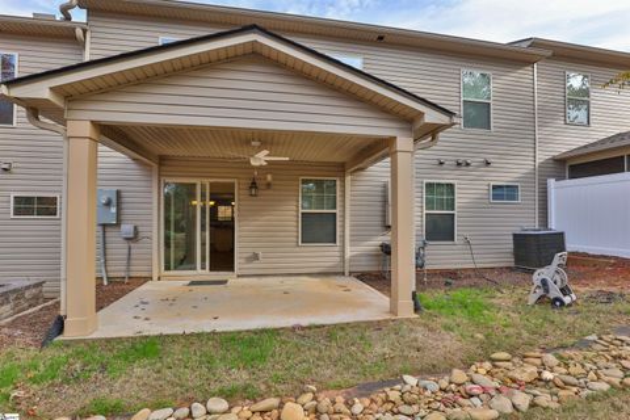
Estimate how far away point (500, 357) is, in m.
3.395
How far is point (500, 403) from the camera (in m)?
2.630
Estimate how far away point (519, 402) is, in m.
2.686
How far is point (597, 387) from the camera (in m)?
2.878
